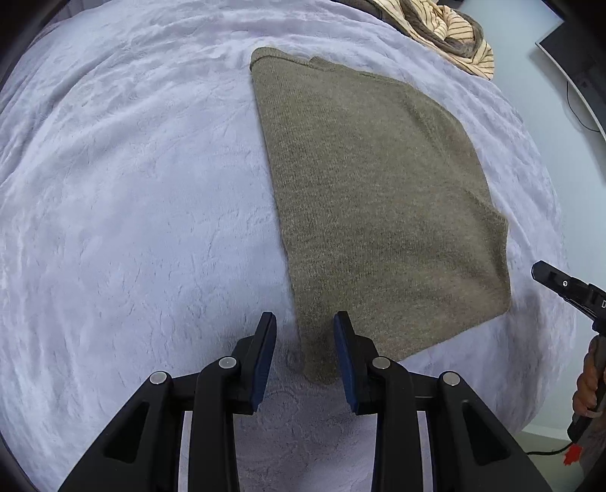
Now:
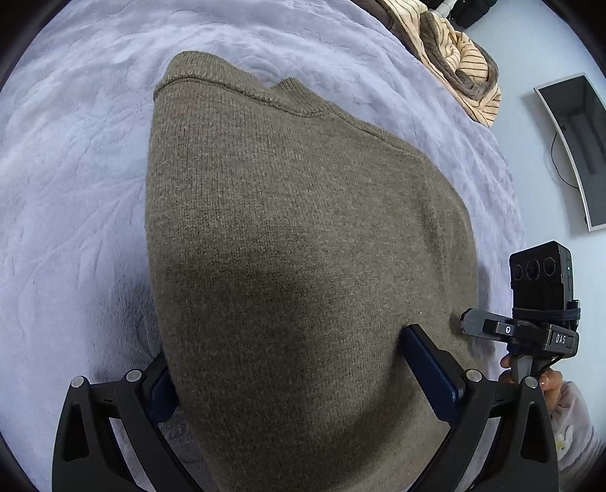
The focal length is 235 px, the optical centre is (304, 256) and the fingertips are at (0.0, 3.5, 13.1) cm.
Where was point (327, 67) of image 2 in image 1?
[336, 50]
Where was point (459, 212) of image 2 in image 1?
[440, 111]
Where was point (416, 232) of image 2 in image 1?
[403, 114]
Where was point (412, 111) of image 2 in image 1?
[400, 67]
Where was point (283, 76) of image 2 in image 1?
[312, 56]
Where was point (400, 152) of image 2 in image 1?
[387, 82]
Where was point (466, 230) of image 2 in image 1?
[451, 122]
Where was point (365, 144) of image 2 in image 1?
[362, 80]
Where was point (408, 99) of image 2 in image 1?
[397, 61]
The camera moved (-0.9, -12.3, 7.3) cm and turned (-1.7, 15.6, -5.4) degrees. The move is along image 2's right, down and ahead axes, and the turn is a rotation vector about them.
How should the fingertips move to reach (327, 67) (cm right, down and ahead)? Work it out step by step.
Same point in image 1: (336, 50)
Lens distortion: too large to triangulate
Depth ≈ 13.2 cm
Right of the camera ≈ 1.6 cm
Down from the camera ≈ -14.1 cm
From the fingertips = (right, down, depth) - fingertips = (1.6, -14.1, 13.2) - (0.0, 3.5, 13.1) = (1.6, -17.6, 0.1) cm
Between the fingers? no
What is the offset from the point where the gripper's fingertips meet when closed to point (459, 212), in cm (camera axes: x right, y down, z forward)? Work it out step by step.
Same point in image 1: (440, 111)
Lens distortion: too large to triangulate
Depth ≈ 15.8 cm
Right of the camera ≈ 12.5 cm
Down from the camera ≈ -3.6 cm
From the fingertips = (right, down, depth) - fingertips = (12.5, -3.6, 15.8) - (0.0, 3.5, 13.1) = (12.5, -7.1, 2.7) cm
Between the fingers? no
